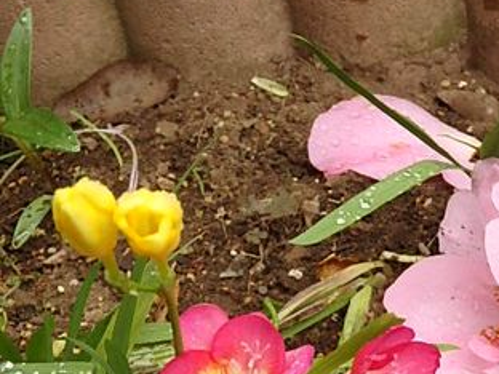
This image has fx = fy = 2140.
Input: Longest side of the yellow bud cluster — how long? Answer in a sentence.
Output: Based on the photo, the length of the yellow bud cluster is estimated at 1.6 inches.
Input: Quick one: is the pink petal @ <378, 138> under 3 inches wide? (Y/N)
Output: Y
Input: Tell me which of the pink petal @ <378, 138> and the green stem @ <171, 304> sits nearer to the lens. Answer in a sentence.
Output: In the depth comparison of the pink petal @ <378, 138> and the green stem @ <171, 304>, the closer one is the green stem.
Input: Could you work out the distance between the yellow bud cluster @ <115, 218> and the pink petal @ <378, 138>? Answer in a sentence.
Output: From the yellow bud cluster @ <115, 218> to the pink petal @ <378, 138> it is 11.3 inches.
